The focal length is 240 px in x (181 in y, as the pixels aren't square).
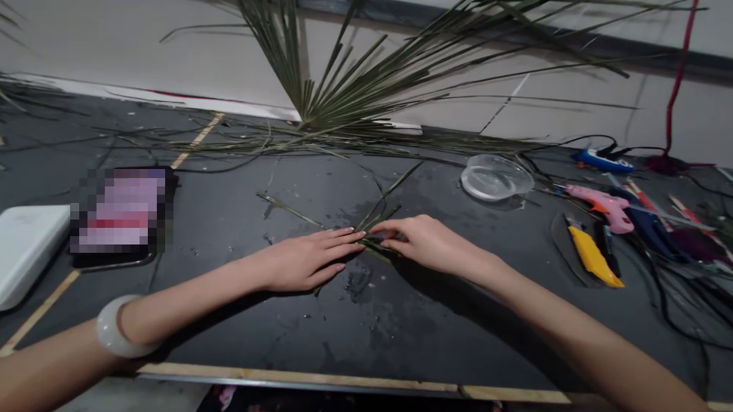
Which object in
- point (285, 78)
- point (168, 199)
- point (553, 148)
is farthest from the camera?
point (553, 148)

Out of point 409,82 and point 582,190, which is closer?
point 409,82

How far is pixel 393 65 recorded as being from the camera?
393 mm

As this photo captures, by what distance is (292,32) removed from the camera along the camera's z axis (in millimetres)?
337

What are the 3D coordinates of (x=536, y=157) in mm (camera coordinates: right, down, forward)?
(398, -154, 597)

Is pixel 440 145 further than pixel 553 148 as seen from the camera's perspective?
No

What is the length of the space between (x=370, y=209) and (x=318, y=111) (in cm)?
27.8

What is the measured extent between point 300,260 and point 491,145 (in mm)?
551

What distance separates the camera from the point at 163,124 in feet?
1.374

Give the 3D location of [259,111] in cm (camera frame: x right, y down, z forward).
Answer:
(-24.0, -27.9, 49.1)

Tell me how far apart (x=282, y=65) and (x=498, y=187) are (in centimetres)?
48.3

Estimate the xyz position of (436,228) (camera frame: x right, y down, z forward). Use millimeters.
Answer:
(73, 31, 265)

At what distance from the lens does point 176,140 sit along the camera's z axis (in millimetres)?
405

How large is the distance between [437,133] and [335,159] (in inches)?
11.31

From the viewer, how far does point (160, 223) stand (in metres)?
0.315

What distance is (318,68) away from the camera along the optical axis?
0.439 metres

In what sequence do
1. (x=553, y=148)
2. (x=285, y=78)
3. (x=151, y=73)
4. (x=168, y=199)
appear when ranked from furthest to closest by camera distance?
(x=553, y=148)
(x=151, y=73)
(x=285, y=78)
(x=168, y=199)

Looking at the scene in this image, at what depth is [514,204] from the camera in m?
0.478

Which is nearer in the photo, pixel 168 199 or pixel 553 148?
pixel 168 199

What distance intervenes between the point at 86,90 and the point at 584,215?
1.092m

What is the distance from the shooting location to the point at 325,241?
313 millimetres

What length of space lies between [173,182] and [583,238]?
2.216 feet

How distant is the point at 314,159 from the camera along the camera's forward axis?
43.7 centimetres
